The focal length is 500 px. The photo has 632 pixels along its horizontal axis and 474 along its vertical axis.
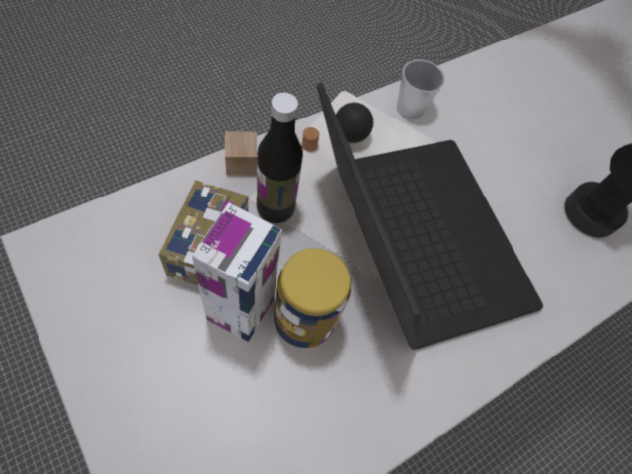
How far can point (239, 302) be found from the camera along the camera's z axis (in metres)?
0.554

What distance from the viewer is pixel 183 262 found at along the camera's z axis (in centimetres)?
64.2

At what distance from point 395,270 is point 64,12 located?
1943 mm

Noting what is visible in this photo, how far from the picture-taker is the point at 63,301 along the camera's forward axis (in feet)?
2.203

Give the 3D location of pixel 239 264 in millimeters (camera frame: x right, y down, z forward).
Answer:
(-77, 27, 504)

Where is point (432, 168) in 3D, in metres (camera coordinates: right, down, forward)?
(0.192, -0.114, 0.831)

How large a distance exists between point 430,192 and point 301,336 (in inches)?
13.09

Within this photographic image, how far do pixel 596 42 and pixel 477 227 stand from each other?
1.901 feet

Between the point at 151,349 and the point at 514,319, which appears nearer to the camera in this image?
the point at 151,349

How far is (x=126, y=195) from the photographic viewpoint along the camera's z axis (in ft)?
2.483

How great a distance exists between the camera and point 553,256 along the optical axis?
79.4cm

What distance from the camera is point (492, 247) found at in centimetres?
77.3

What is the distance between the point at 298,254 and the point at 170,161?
1.191 metres

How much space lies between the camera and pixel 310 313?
562 mm

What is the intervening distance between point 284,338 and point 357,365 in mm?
106

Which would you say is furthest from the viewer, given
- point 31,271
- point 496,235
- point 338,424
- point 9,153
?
point 9,153

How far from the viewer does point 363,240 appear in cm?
76.6

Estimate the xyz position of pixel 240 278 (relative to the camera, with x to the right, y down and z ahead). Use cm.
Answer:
(-7.5, 4.2, 49.7)

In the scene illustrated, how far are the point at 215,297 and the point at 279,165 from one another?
18.4 centimetres

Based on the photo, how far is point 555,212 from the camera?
0.834 metres

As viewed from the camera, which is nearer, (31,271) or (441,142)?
(31,271)

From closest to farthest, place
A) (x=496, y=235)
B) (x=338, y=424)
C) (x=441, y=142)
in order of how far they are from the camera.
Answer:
(x=338, y=424) < (x=496, y=235) < (x=441, y=142)

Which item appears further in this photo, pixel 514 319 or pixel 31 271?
pixel 514 319
